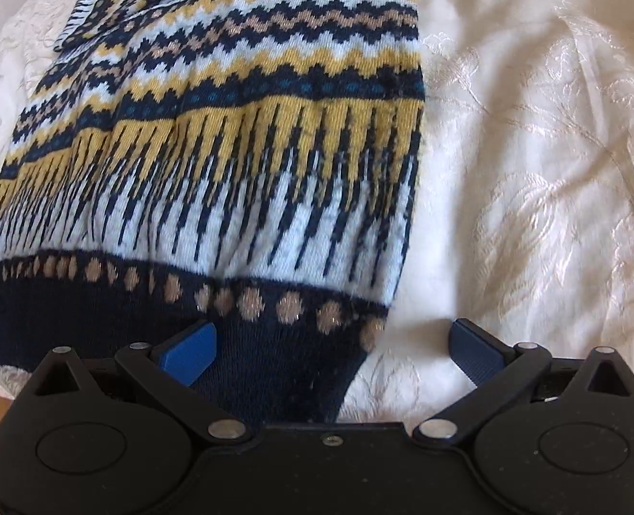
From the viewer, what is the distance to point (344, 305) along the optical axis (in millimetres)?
152

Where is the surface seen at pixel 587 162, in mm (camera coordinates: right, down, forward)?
(135, -46, 137)

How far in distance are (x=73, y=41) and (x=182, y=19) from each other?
20.8 cm

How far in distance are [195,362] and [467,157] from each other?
148mm

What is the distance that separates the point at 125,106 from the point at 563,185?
0.274 meters

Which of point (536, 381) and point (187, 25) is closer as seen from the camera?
point (536, 381)

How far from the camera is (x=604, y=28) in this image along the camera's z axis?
0.136 meters

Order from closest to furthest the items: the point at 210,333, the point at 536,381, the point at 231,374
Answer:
the point at 536,381 < the point at 210,333 < the point at 231,374

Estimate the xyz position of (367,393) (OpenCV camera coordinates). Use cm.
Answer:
(2.1, 5.8, 14.4)

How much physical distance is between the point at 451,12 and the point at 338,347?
0.716 feet

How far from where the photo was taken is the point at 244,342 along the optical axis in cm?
15.3

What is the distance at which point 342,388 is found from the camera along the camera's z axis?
0.143m

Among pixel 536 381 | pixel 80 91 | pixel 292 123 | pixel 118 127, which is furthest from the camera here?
pixel 80 91

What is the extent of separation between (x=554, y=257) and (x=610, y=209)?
4.2cm

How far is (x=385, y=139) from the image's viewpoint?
0.534 feet

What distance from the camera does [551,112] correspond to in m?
0.146

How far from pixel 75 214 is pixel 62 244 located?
22mm

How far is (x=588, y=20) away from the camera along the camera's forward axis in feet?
0.465

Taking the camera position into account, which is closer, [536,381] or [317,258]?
[536,381]

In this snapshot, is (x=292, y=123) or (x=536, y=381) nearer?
(x=536, y=381)

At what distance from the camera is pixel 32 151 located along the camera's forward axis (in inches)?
9.63

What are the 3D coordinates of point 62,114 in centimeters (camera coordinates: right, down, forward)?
(-23.7, -12.6, 24.8)

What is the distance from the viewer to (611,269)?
123mm
